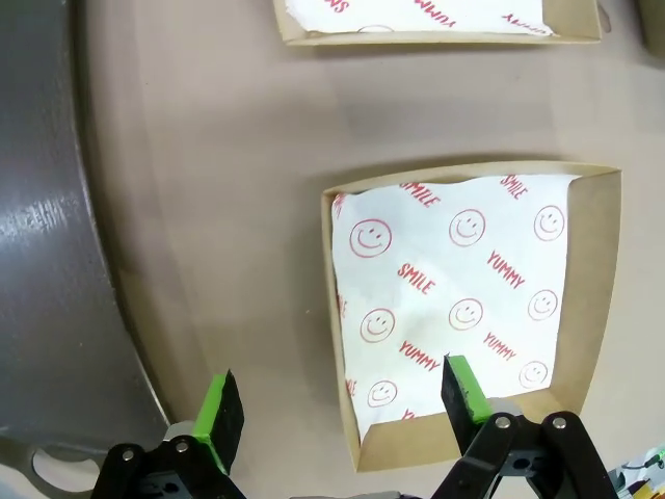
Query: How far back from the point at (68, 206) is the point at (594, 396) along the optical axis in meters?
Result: Along the optical axis, the point at (594, 396) is offset behind the point at (68, 206) by 0.047 metres.
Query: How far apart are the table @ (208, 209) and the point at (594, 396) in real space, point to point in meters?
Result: distance from the table @ (208, 209) to the point at (594, 396) is roughly 0.268 metres
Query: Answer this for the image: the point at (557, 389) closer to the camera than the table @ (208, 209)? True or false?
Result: False.
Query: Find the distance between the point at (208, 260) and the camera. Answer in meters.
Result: The point at (208, 260) appears at a camera distance of 0.167 metres.
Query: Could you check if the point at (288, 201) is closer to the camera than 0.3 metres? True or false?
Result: True.
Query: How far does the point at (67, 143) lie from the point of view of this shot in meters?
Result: The point at (67, 143) appears at a camera distance of 0.145 metres.
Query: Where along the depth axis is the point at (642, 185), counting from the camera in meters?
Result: The estimated depth of the point at (642, 185) from the camera is 0.158 metres.
